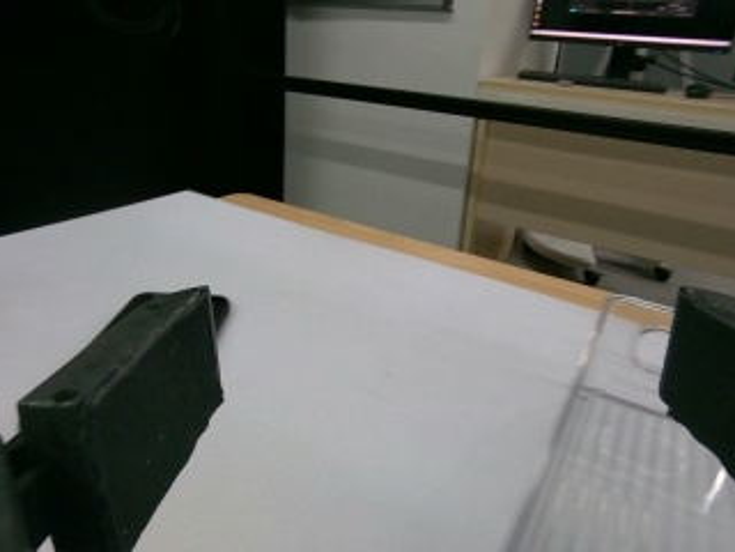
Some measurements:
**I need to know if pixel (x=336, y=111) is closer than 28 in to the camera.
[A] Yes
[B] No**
[B]

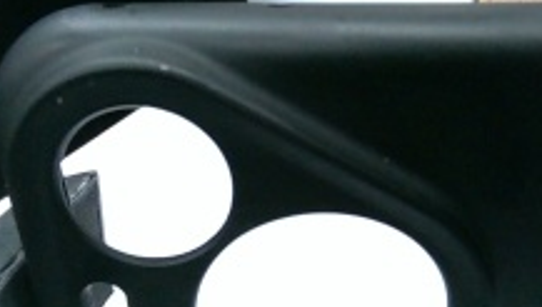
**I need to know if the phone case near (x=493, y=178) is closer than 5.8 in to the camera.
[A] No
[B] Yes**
[B]

